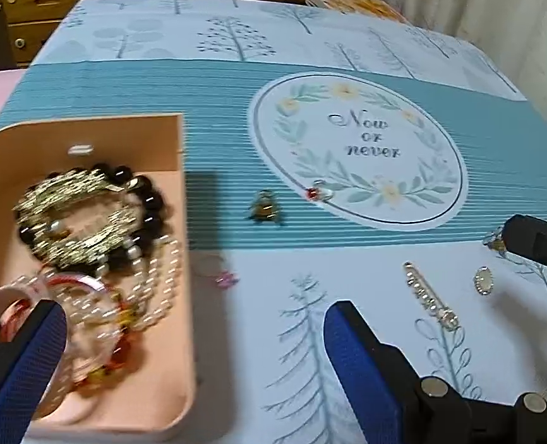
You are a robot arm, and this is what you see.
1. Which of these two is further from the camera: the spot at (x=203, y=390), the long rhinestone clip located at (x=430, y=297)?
The long rhinestone clip located at (x=430, y=297)
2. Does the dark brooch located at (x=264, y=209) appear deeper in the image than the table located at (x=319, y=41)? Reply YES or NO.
NO
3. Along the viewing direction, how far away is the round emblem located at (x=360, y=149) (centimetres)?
Approximately 31.4cm
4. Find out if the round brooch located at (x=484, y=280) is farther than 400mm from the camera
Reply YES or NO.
NO
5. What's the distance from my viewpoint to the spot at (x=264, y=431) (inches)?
Approximately 6.6in
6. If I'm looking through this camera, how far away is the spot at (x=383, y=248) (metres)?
Approximately 0.252m
